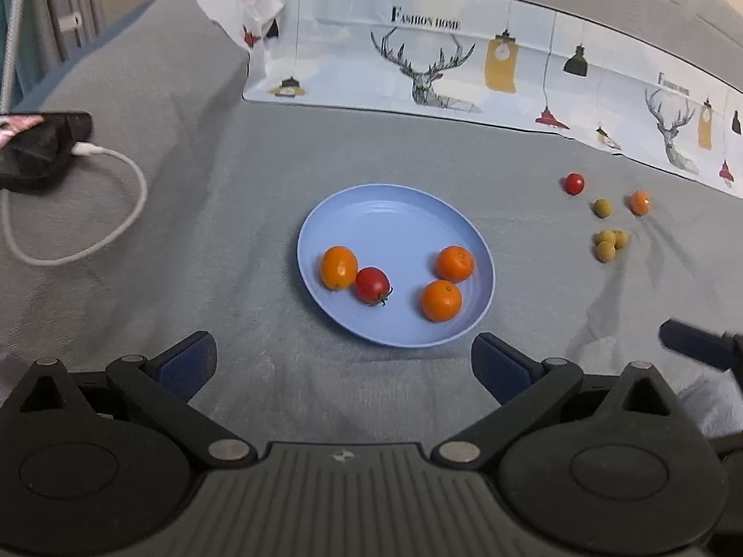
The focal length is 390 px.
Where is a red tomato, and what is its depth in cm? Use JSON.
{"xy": [374, 289], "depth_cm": 34.3}
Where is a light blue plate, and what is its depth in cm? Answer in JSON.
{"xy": [394, 230], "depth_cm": 41.4}
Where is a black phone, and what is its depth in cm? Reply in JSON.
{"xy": [16, 151], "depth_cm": 19.8}
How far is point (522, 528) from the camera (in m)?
0.040
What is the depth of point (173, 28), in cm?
37.8
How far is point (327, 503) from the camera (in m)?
0.048
